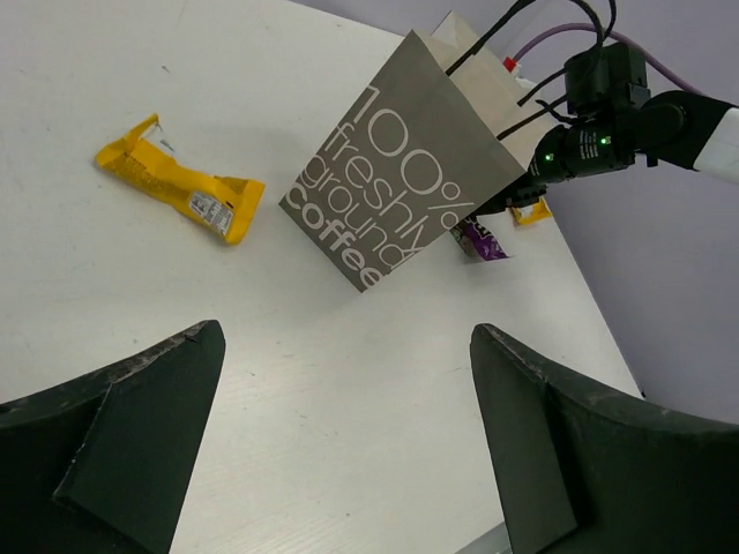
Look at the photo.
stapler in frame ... False
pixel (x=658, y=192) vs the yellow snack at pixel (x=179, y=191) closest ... The yellow snack at pixel (x=179, y=191)
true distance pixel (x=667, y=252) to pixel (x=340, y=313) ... 54.9 cm
